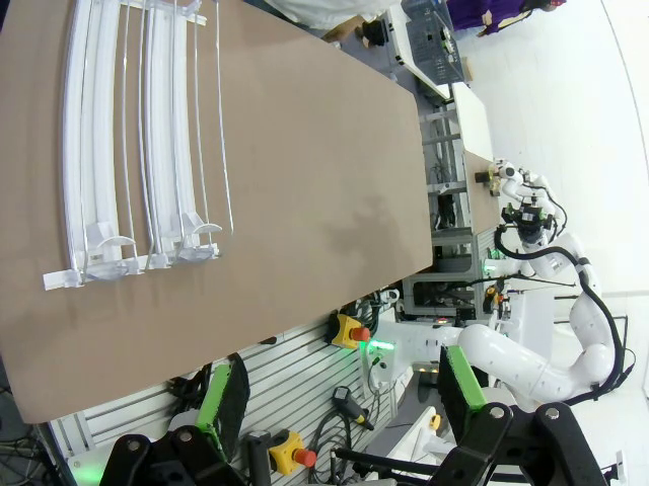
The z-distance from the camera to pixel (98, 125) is 0.35 m.
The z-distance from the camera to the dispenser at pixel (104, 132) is 0.35 m.
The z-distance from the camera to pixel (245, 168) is 0.55 m.
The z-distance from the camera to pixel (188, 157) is 0.46 m.
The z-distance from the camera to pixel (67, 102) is 0.31 m.
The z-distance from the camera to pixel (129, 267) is 0.39 m.
